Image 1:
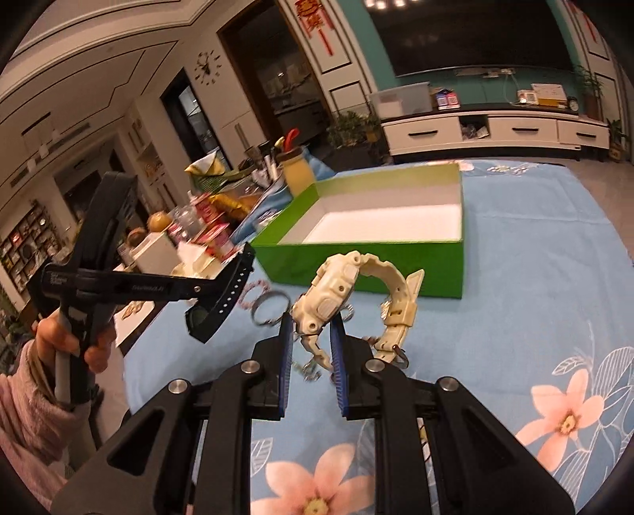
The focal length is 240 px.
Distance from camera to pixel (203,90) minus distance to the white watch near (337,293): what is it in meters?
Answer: 2.30 m farther.
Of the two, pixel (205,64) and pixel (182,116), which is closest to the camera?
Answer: I'd say pixel (205,64).
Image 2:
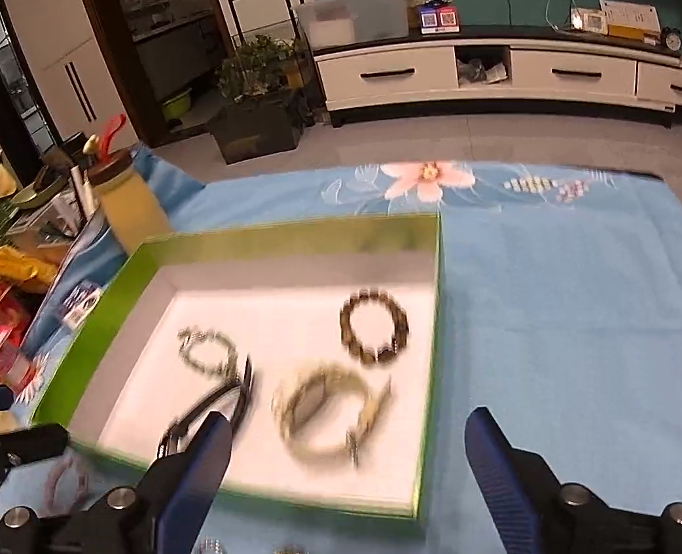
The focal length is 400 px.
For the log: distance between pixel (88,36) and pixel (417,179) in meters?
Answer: I'd say 2.67 m.
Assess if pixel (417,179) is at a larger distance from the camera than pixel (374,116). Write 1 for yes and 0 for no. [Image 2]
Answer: 0
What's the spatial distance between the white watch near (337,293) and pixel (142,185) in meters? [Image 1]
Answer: About 5.08 m, straight-line.
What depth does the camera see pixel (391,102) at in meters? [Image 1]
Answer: 1.50 m, roughly.
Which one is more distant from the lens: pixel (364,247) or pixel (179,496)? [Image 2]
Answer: Pixel (364,247) is the farther one.
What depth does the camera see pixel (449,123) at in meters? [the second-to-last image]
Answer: The camera is 1.36 m from pixel (449,123).
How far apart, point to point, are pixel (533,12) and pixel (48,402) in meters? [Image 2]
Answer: Roughly 2.16 m in a straight line.
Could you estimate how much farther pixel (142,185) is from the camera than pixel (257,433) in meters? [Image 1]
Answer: Just about 3.53 m.
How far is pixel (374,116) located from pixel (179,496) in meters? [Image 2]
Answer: approx 1.92 m
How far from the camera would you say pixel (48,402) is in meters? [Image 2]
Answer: Around 0.23 m.
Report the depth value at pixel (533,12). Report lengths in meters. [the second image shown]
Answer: Close to 1.46 m.
